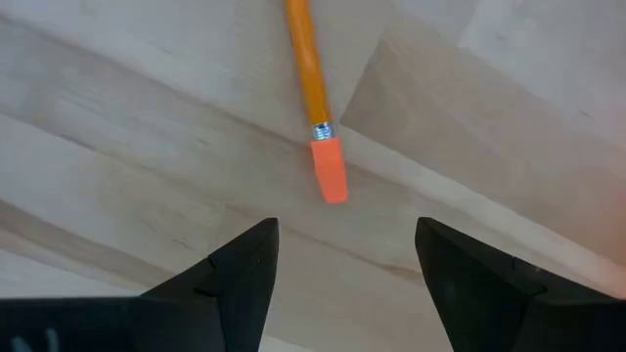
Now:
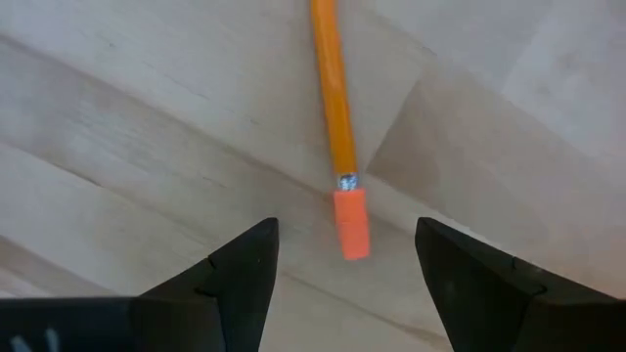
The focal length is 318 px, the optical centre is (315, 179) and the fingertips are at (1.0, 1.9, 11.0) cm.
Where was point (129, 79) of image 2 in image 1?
[112, 46]
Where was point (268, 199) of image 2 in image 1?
[250, 153]
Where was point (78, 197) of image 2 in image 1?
[76, 162]
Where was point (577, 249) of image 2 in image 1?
[541, 189]
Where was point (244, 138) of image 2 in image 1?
[222, 96]
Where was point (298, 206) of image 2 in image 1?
[277, 156]
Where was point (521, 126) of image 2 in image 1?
[482, 74]
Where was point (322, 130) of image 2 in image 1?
[295, 84]
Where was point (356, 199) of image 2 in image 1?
[332, 148]
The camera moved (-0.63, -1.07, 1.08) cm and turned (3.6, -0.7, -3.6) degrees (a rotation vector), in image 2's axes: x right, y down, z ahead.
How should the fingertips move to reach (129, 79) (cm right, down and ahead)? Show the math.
Same point in image 1: (112, 46)
Lens distortion: small
With the camera's turn undone = (112, 46) rotated by (-3.6, 0.7, 3.6) degrees = (130, 58)
Parallax in y = 58 − 79 = -21 px
Pixels from centre = 58 − 179 = -121 px
Depth = (focal length × move down − pixels from centre × move ahead) ÷ parallax = (318 × (-1.07) − (-121) × 1.08) ÷ (-21) = (-340.26 − (-130.68)) ÷ (-21) = -209.58 ÷ (-21) = 10.0 cm
Right of the camera = (x − centre x) × depth ÷ focal length = (129 − 315) × 10.0 ÷ 318 = -5.8 cm
Down from the camera = (y − centre y) × depth ÷ focal length = (79 − 179) × 10.0 ÷ 318 = -3.1 cm
From the fingertips = (right, down, depth) − fingertips = (-5.8, -3.1, 10.0) − (1.0, 1.9, 11.0) = (-6.8, -5.0, -1.0) cm
Would closing now pinch that exact spot? no
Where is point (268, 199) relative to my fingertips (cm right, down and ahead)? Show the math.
Same point in image 1: (250, 153)
Lens distortion: small
With the camera's turn undone = (250, 153) rotated by (-3.6, 0.7, 3.6) degrees = (255, 169)
Parallax in y = 169 − 199 = -30 px
Pixels from centre = 169 − 179 = -10 px
Depth = (focal length × move down − pixels from centre × move ahead) ÷ parallax = (318 × (-1.07) − (-10) × 1.08) ÷ (-30) = (-340.26 − (-10.8)) ÷ (-30) = -329.46 ÷ (-30) = 11.0 cm
Right of the camera = (x − centre x) × depth ÷ focal length = (268 − 315) × 11.0 ÷ 318 = -1.6 cm
Down from the camera = (y − centre y) × depth ÷ focal length = (199 − 179) × 11.0 ÷ 318 = 0.7 cm
From the fingertips = (right, down, depth) − fingertips = (-1.6, 0.7, 11.0) − (1.0, 1.9, 11.0) = (-2.6, -1.2, 0.0) cm
Would closing now pinch that exact spot? maybe
